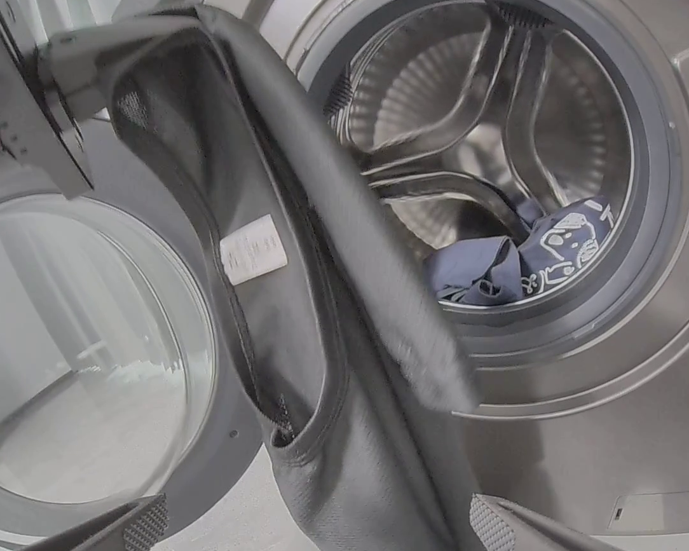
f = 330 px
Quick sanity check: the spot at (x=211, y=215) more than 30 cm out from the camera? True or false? False.
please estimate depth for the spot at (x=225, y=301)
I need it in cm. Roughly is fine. Depth: 15 cm.
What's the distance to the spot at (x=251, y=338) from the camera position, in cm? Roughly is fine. Roughly 15 cm from the viewpoint.
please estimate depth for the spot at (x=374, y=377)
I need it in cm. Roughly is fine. Somewhere near 13 cm.
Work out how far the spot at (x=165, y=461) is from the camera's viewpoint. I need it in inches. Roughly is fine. Its depth is about 10 in.
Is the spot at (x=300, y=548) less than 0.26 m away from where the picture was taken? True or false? False.
